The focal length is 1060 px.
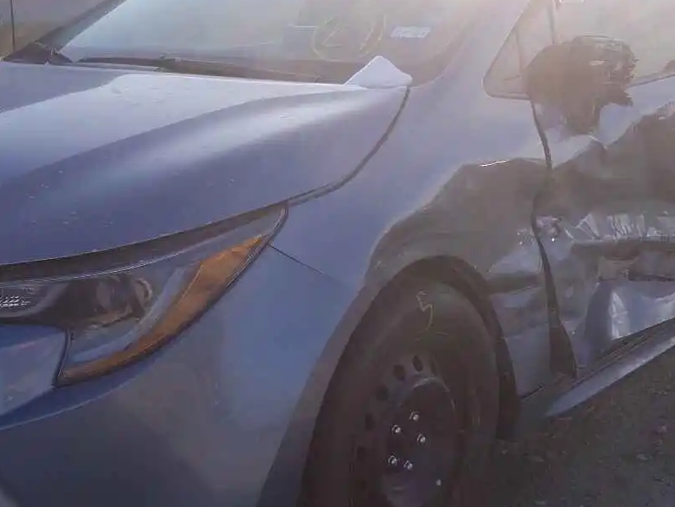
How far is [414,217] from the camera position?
7.00 feet

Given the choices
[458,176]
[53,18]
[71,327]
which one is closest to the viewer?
[71,327]

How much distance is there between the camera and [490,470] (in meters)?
2.94

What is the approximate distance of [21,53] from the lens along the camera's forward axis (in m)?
3.08

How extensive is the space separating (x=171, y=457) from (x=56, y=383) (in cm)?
23

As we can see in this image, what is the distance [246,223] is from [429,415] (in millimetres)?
657

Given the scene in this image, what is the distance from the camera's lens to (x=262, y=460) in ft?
6.07

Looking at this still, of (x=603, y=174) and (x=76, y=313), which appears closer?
(x=76, y=313)

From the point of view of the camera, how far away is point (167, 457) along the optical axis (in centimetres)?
174

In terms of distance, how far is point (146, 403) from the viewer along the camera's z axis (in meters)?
1.71

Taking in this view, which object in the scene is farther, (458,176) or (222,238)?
(458,176)

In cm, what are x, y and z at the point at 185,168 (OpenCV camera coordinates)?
(-28, -16, 193)

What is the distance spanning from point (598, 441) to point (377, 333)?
1.40 meters

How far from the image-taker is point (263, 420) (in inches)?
72.2

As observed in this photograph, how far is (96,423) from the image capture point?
1683 millimetres

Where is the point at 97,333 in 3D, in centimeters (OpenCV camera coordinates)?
(-39, 13, 172)

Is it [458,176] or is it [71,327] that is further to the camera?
[458,176]

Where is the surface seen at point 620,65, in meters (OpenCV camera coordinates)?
(0.70, -0.47, 2.67)

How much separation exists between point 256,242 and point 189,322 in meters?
0.20

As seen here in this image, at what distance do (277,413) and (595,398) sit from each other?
1.25 metres

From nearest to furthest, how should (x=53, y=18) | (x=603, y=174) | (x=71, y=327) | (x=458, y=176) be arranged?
(x=71, y=327) → (x=458, y=176) → (x=603, y=174) → (x=53, y=18)

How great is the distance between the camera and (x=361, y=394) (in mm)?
2036

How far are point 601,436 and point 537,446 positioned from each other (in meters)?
0.22
